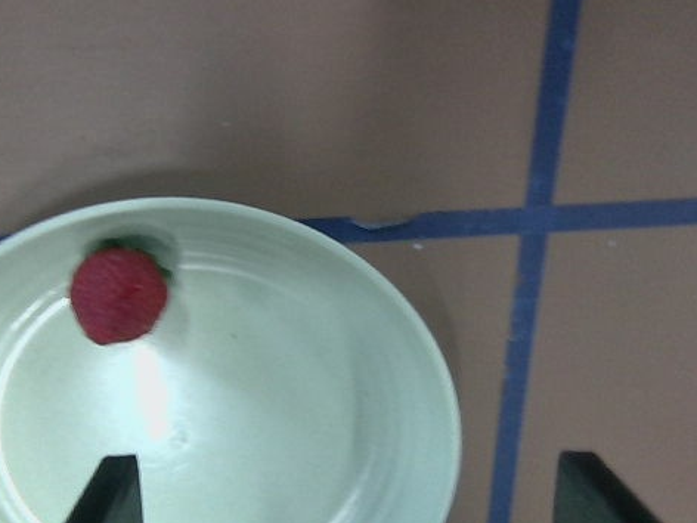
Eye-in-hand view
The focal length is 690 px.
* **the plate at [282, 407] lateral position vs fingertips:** 1.9 cm left
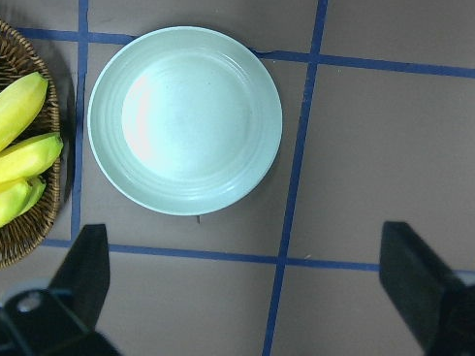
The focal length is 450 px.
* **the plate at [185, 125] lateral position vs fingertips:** 4.6 cm left
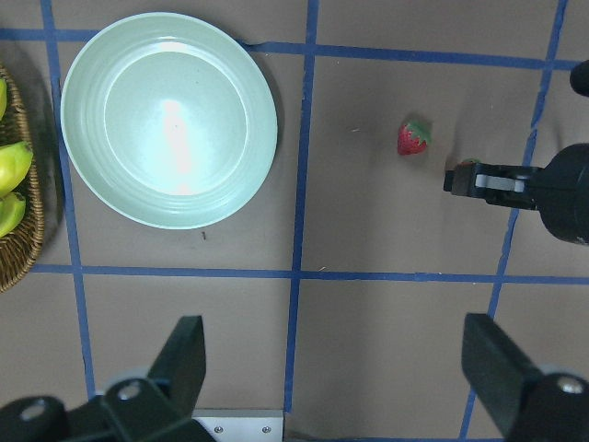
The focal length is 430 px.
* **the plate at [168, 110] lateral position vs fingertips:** 14.4 cm left
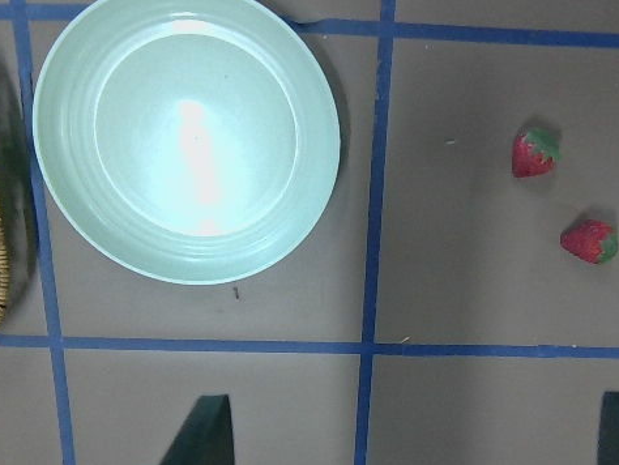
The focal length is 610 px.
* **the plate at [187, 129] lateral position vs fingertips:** 14.2 cm left
